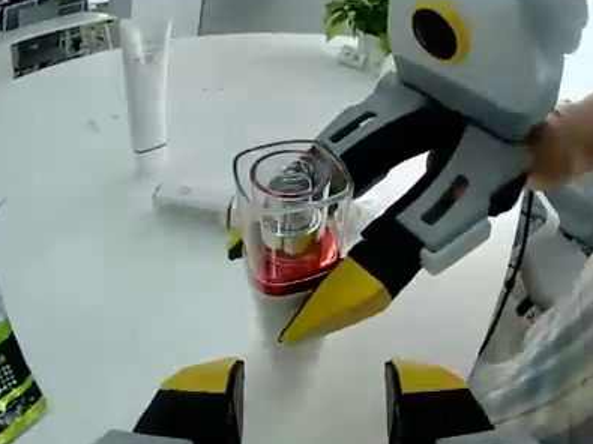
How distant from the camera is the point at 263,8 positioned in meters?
2.621

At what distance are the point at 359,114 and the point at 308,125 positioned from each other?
0.387 m

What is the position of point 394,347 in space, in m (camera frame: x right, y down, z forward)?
(0.080, 0.105, 0.240)

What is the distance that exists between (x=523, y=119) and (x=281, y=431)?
0.221 m

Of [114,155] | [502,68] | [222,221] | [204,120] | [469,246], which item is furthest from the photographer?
[204,120]

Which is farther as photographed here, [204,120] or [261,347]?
[204,120]

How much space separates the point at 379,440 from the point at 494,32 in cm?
24.2

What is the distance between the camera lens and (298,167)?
10.8 cm

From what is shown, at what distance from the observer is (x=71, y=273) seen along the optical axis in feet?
0.759

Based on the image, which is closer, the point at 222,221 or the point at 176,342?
the point at 176,342

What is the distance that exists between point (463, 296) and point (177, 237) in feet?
0.965

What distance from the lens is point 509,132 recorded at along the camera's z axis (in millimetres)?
107

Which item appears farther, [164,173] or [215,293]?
[164,173]

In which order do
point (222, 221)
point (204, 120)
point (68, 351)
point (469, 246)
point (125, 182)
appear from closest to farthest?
point (469, 246) → point (68, 351) → point (222, 221) → point (125, 182) → point (204, 120)

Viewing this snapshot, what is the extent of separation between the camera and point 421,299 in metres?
0.283

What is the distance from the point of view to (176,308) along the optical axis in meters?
0.235

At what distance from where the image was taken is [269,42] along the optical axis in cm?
105.5

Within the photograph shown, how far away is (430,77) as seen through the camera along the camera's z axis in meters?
0.122

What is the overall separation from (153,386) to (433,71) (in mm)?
248

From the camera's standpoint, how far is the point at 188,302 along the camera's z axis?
0.242 metres

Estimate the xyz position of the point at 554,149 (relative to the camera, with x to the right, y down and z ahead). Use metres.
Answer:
(0.135, -0.038, 0.122)

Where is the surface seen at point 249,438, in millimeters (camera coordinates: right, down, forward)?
(-32, 142, 171)

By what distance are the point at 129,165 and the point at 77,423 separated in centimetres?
30.4
